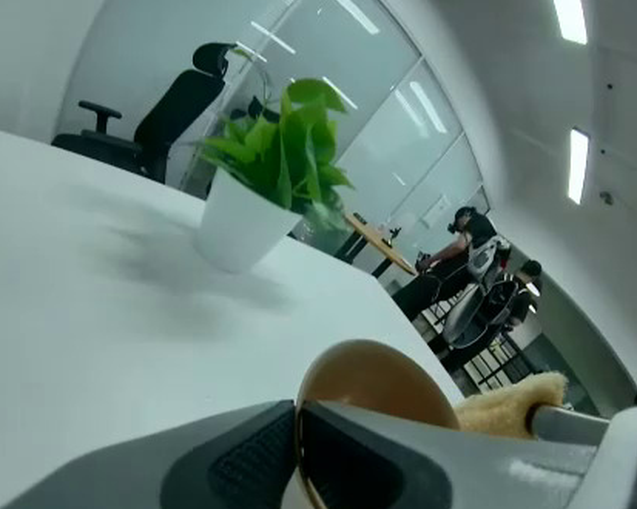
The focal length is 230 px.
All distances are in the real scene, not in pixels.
The distance from the point at (x=441, y=196) to the point at (x=390, y=199) is 0.9 m.
Between the point at (x=460, y=196) and the point at (x=165, y=207), the one that comes first in depth is the point at (x=165, y=207).
Comparing the point at (x=116, y=366) with the point at (x=390, y=199), the nearer to the camera is the point at (x=116, y=366).
In camera coordinates, the point at (x=457, y=161) has a depth of 2.7 m.
In camera coordinates, the point at (x=421, y=329) has a depth of 3.3 m.
